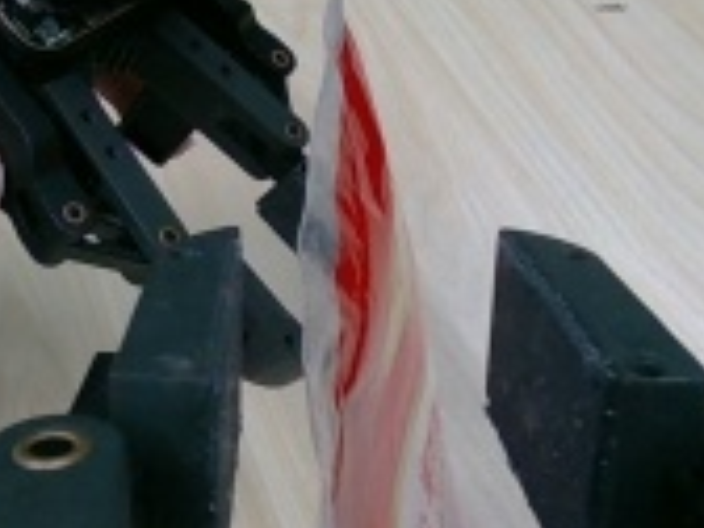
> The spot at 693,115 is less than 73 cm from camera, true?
Yes.
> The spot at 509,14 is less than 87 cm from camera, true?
Yes.
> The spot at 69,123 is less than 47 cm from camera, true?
Yes.
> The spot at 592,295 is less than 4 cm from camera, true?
No.
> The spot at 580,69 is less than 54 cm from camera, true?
Yes.
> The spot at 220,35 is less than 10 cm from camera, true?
No.
